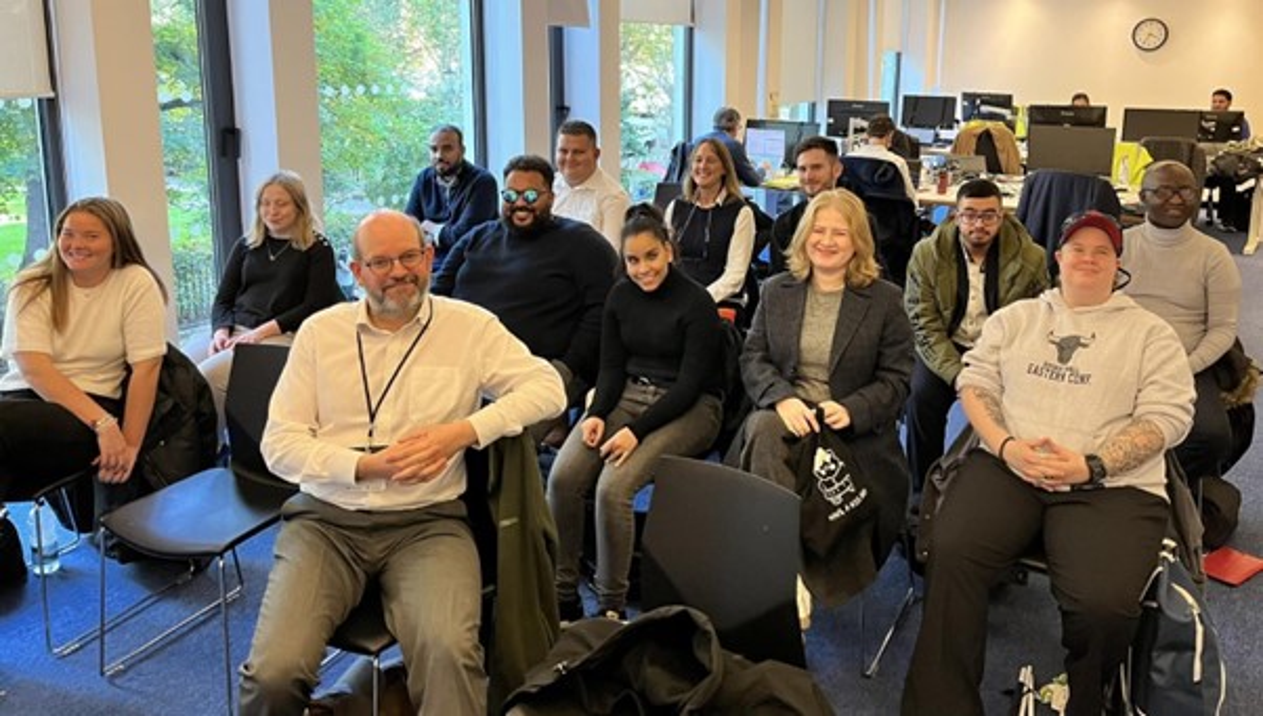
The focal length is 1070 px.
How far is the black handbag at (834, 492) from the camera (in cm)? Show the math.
Opposite edges: (816, 409), (826, 558)
Actual size ≈ 37.1 cm
Size in the image = √((826 − 816)² + (558 − 409)²) = 149 px
Distance from the camera = focal length × actual size ÷ size in the image = 1070 × 37.1 ÷ 149 = 266.4 cm
